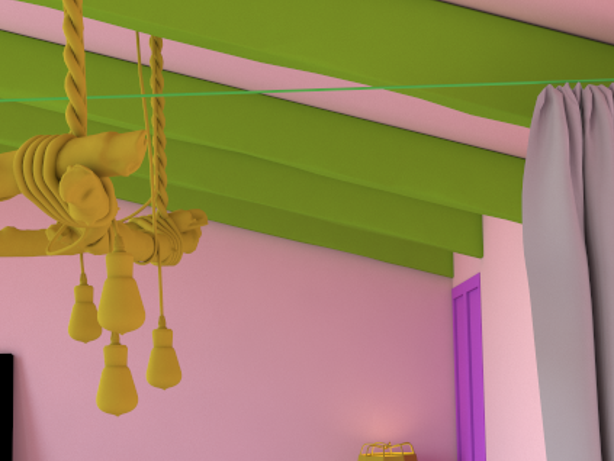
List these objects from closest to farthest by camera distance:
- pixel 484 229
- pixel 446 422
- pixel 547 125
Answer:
1. pixel 547 125
2. pixel 484 229
3. pixel 446 422

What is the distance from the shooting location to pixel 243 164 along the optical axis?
761 cm

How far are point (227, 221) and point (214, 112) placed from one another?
3567 mm

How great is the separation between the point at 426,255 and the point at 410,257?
0.12 m

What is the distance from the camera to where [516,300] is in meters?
6.30

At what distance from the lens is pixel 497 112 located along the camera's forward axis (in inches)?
149

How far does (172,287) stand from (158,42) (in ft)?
17.9

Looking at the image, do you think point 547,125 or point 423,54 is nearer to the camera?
point 547,125

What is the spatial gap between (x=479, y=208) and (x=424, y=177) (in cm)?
28

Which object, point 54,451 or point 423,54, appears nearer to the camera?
point 423,54

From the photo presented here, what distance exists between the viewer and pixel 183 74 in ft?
19.1

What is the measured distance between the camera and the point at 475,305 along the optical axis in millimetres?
8136

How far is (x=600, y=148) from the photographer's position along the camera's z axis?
3466 mm

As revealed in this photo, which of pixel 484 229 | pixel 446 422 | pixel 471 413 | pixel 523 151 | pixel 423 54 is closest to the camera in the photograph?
pixel 423 54

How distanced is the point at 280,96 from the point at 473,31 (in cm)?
207

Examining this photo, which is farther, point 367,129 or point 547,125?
point 367,129

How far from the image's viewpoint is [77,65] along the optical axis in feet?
8.85

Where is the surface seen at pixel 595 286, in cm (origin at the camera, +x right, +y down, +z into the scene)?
(79, 15, 346)

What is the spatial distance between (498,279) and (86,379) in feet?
12.0

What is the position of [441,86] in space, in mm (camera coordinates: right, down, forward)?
(365, -387, 3505)

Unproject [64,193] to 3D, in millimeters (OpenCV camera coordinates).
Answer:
(-450, -66, 2482)

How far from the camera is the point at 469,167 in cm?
575

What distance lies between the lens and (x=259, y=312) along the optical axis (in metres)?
9.39
